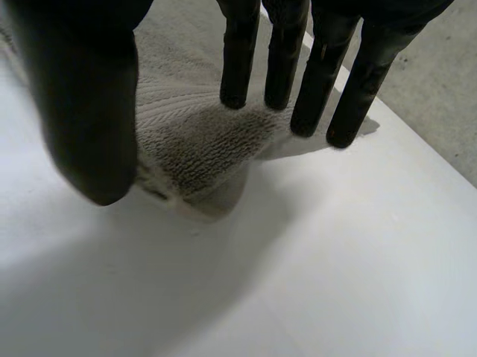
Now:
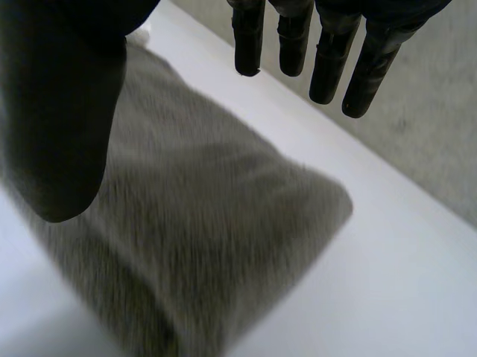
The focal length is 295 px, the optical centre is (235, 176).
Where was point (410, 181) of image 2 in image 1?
[402, 121]
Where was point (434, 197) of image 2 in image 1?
[424, 139]
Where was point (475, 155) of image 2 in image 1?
[472, 95]
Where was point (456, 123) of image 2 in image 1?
[459, 59]
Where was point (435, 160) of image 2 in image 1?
[431, 100]
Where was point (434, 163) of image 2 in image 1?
[429, 104]
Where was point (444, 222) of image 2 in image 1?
[427, 161]
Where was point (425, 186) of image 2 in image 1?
[417, 127]
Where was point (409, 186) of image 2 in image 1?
[400, 125]
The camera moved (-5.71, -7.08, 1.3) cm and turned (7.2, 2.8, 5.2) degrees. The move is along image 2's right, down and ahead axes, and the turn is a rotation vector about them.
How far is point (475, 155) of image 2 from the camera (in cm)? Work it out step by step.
In image 1: (472, 95)
Lens distortion: small
With the camera's turn undone = (472, 95) rotated by (-7.2, -2.8, -5.2) degrees = (437, 117)
Disparity in x = 437 − 475 = -38 px
Pixels from centre = 437 − 235 = 202 px
Depth = (focal length × move right − pixels from centre × move ahead) ÷ disparity = (295 × (-5.71) − 202 × 1.3) ÷ (-38) = (-1684.45 − 262.6) ÷ (-38) = -1947.05 ÷ (-38) = 51.2 cm
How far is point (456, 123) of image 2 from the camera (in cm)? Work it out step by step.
In image 1: (459, 59)
Lens distortion: small
With the camera's turn undone = (459, 59) rotated by (-7.2, -2.8, -5.2) degrees = (419, 86)
Disparity in x = 419 − 456 = -37 px
Pixels from centre = 419 − 235 = 184 px
Depth = (focal length × move right − pixels from centre × move ahead) ÷ disparity = (295 × (-5.71) − 184 × 1.3) ÷ (-37) = (-1684.45 − 239.2) ÷ (-37) = -1923.65 ÷ (-37) = 52.0 cm
